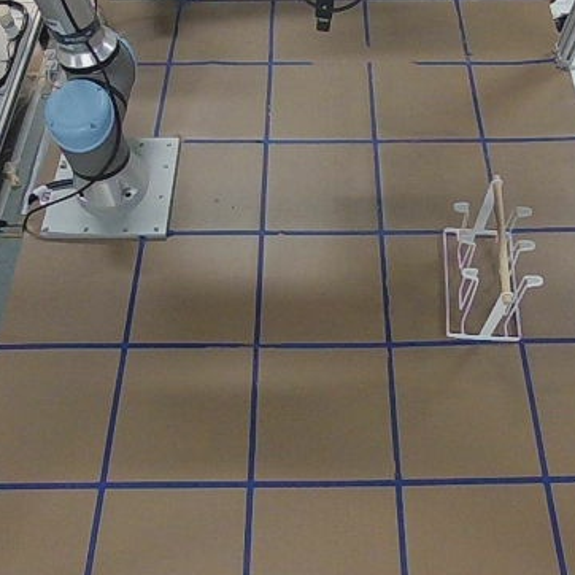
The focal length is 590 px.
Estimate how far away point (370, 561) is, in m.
0.889
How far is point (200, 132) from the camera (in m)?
1.310
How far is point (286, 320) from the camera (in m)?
1.086
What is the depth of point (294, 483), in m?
0.943
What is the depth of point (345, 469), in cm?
95.4
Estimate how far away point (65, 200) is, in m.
1.194
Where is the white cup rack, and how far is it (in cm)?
(485, 289), 110.8 cm
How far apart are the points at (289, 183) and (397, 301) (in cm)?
34.8
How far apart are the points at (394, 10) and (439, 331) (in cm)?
89.0
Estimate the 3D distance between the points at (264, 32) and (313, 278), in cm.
71.0
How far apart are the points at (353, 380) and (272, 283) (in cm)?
24.2
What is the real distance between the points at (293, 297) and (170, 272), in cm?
24.5
